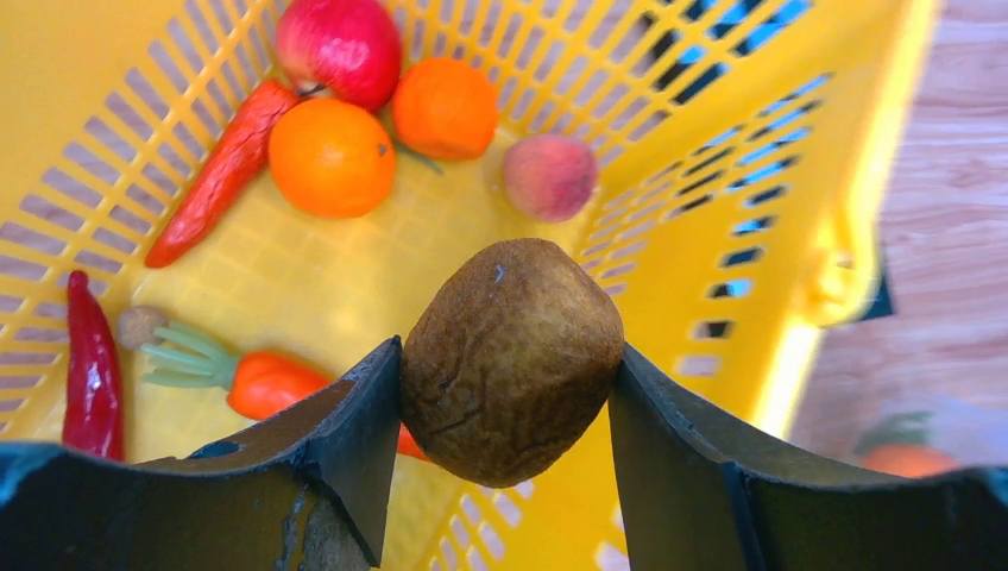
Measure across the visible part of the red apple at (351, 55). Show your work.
Actual size ≈ 7.4 cm
Edges: (278, 55), (401, 55)
Apparent size = 401 - 278 = 123 px
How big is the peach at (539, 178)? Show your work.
Actual size ≈ 6.5 cm
Edges: (504, 178), (597, 178)
Apparent size = 597 - 504 = 93 px
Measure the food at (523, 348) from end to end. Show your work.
Actual size ≈ 5.9 cm
Edges: (422, 450), (591, 281)
Apparent size = sqrt((591 - 422)^2 + (450 - 281)^2) = 239 px
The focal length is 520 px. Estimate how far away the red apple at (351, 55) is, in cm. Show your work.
Depth = focal length * actual size / apparent size = 520 * 7.4 / 123 = 31.3 cm
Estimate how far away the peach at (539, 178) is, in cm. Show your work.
Depth = focal length * actual size / apparent size = 520 * 6.5 / 93 = 36.3 cm
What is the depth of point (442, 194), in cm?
38.4
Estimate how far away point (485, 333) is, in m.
0.12
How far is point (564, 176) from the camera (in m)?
0.34
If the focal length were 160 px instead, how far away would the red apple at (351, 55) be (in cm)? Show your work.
Depth = focal length * actual size / apparent size = 160 * 7.4 / 123 = 9.6 cm
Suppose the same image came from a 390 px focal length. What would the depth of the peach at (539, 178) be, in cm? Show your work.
Depth = focal length * actual size / apparent size = 390 * 6.5 / 93 = 27.3 cm
